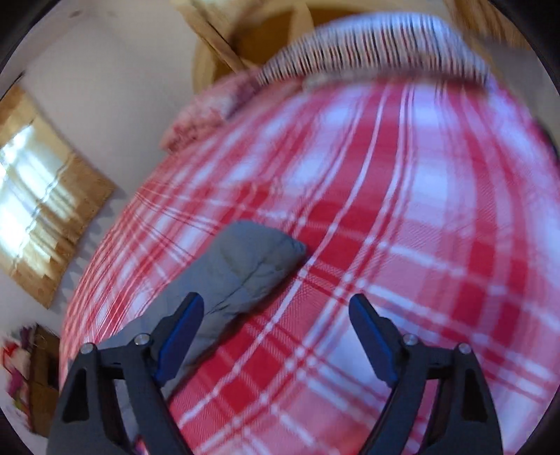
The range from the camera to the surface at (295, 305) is 174 millimetres.
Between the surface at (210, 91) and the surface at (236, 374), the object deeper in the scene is the surface at (210, 91).
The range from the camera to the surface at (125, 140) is 1490 millimetres.
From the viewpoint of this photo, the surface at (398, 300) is 131 millimetres away.
